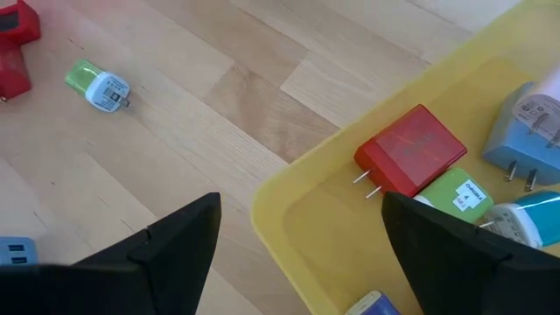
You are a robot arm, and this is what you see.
Scanning the camera image from right to left, does the red charger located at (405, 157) show up earlier than the gripper? yes
If the camera wanted to lean toward the red charger, which way would it lean, left or right? right
